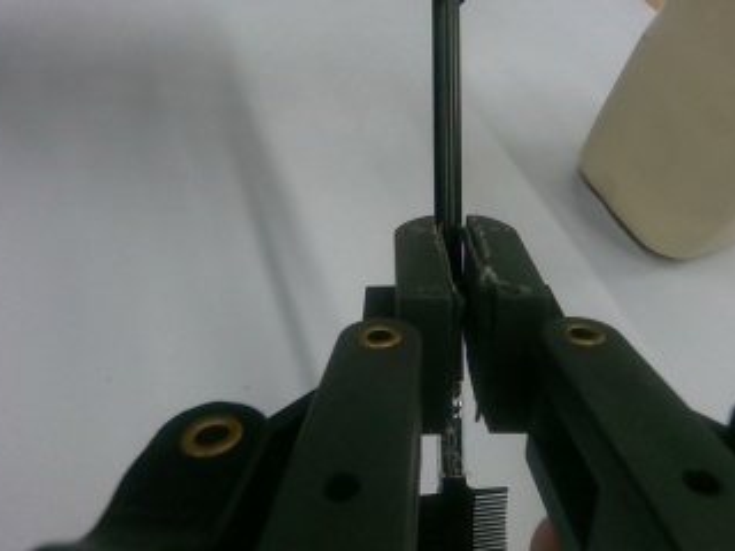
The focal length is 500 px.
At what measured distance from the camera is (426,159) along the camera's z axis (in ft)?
0.827

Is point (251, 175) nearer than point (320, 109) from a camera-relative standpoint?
Yes

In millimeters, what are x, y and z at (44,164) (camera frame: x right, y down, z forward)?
(-138, -48, 227)

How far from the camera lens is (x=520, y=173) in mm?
254

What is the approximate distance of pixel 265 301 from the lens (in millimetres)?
195

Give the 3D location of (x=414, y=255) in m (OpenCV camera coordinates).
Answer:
(0.009, -0.004, 0.096)

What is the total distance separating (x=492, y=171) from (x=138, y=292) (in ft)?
0.560

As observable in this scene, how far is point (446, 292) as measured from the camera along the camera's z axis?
8.3cm

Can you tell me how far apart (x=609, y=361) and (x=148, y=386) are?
0.152m

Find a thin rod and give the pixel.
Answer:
(446, 138)

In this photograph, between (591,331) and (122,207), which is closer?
(591,331)

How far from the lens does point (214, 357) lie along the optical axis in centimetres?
18.0

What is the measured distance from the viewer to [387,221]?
0.225 meters

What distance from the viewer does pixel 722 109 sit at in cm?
17.0

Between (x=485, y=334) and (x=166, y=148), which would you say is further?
(x=166, y=148)

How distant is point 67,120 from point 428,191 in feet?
0.561

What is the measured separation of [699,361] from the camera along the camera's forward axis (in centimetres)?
19.6
